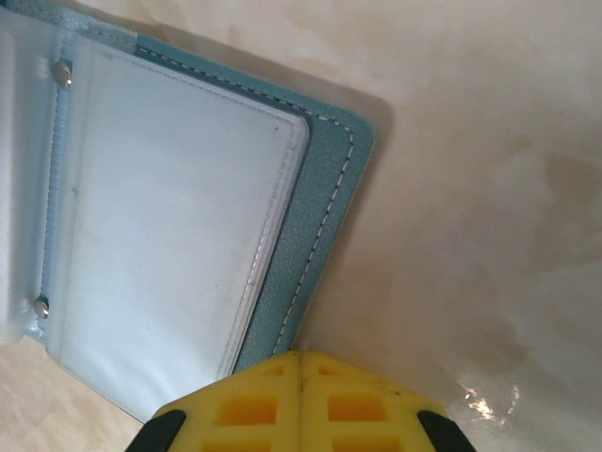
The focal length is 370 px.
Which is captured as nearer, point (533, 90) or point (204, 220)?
point (533, 90)

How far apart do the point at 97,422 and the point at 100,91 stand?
0.368 feet

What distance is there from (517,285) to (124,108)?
0.096 m

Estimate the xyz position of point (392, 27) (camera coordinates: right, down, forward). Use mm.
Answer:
(17, -39, 70)

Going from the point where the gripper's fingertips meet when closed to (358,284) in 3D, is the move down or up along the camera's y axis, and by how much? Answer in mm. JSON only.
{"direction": "up", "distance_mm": 23}

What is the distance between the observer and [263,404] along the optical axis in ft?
0.235

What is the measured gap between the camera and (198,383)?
10.3cm

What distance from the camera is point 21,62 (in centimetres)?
8.9

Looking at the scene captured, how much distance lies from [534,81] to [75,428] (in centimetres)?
17.4

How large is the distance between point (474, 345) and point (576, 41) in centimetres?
6.0

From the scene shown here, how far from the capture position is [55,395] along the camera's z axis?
0.134 metres

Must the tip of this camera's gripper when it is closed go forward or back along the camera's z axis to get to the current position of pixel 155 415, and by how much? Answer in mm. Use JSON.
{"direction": "back", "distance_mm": 30}

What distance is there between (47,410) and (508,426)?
15.5 cm

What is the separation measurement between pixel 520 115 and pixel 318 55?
0.133 feet

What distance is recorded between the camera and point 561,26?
6.2 centimetres

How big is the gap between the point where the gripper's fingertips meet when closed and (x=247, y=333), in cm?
1.7

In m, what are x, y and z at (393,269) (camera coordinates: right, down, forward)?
(0.020, 0.009, 0.082)

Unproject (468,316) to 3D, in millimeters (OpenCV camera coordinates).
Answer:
(36, 19, 79)

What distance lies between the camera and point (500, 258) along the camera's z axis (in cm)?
7.4

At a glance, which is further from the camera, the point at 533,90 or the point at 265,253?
the point at 265,253

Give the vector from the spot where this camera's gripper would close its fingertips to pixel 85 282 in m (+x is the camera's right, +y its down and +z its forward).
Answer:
(-0.064, -0.020, 0.014)

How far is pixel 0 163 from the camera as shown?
96 mm

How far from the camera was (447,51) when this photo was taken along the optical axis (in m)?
0.068

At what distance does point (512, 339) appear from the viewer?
0.077 metres
